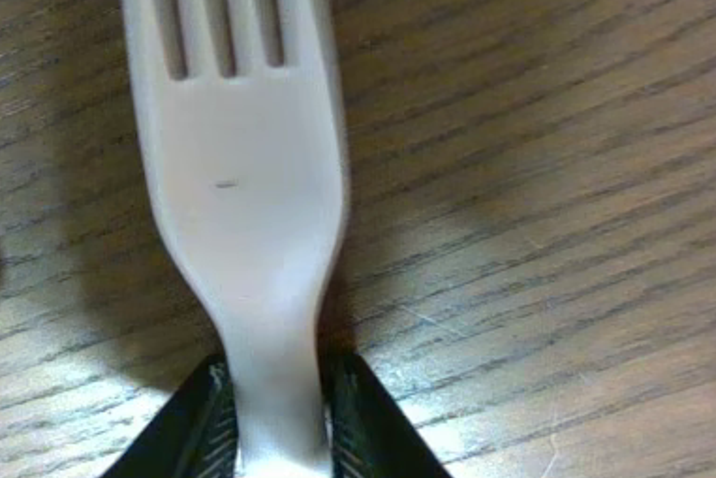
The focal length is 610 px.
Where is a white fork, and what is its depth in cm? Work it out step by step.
Position in the image: (239, 110)
Edge pixels: (152, 204), (346, 180)
Span in pixels = sqrt((346 - 152)^2 + (204 - 180)^2) = 195 px
True span ≈ 2.4 cm
Distance from the camera = focal length * true span / span in pixels = 610 * 2.4 / 195 = 7.5 cm
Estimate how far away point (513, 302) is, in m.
0.091
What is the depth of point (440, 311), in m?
0.091
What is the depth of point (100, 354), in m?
0.094
